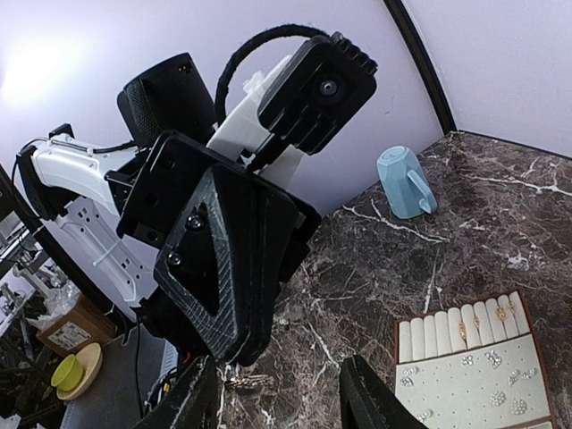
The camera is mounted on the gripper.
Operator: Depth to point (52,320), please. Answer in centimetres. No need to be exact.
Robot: 65
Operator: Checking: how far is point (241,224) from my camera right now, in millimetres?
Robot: 114
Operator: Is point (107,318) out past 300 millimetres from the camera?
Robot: yes
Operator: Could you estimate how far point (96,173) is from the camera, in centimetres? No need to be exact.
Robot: 27
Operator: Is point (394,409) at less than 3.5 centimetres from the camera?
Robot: no
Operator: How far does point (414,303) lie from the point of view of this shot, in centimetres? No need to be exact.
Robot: 36
